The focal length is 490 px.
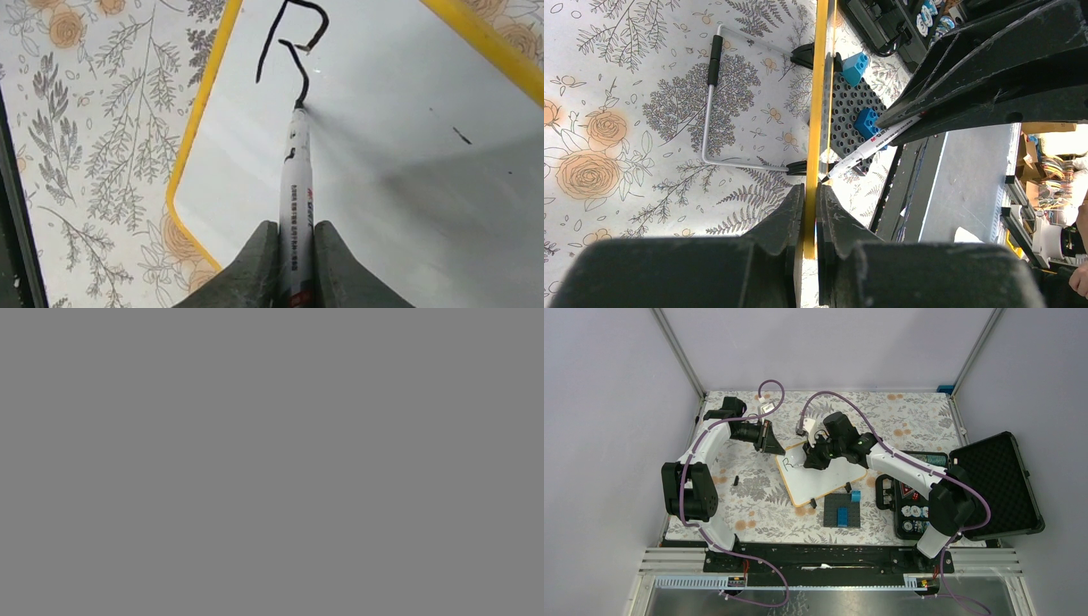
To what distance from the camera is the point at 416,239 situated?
0.592ft

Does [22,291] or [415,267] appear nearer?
[415,267]

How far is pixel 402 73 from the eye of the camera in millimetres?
149

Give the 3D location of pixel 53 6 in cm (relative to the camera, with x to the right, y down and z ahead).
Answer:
(-15.9, -10.8, 37.2)

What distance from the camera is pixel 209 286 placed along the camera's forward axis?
0.09 m

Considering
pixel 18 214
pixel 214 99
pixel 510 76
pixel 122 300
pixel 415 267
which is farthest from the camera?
pixel 18 214

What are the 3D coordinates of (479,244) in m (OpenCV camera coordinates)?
(0.070, 0.031, 0.161)

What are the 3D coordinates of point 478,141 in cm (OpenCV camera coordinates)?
(6.1, -0.4, 14.2)

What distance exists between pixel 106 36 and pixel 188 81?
7.2 centimetres

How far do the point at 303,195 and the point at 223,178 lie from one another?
104 millimetres

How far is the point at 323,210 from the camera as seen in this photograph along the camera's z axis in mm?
207

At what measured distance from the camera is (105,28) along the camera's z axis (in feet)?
1.18

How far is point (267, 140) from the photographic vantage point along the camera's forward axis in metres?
0.21

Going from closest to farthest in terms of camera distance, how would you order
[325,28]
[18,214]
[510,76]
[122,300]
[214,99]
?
[510,76]
[325,28]
[214,99]
[122,300]
[18,214]

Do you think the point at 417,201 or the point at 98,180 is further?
the point at 98,180

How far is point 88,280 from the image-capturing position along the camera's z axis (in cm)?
33.9

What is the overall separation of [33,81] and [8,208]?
3.70 inches

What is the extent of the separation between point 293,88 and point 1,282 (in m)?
0.28

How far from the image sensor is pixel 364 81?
0.526 feet

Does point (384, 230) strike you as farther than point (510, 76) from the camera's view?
Yes

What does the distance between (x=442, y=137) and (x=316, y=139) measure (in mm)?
52

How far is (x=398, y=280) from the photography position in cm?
19.8

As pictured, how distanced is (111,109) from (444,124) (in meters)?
0.26
